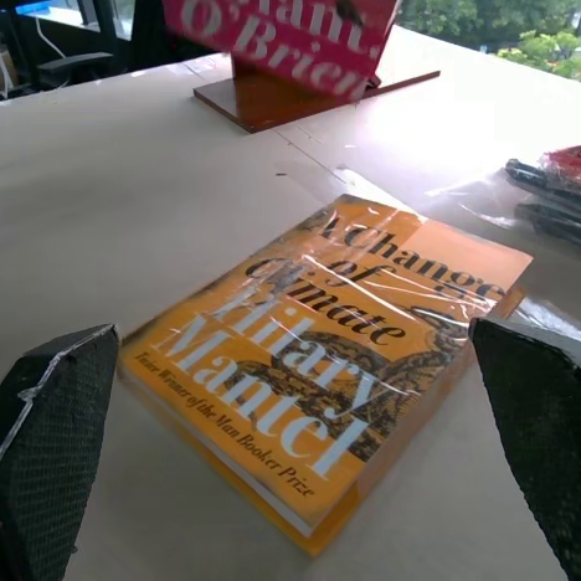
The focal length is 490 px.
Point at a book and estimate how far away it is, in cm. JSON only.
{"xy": [303, 366], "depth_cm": 24.6}
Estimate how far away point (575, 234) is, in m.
0.322
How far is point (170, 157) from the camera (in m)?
0.488
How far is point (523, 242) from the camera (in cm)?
32.9
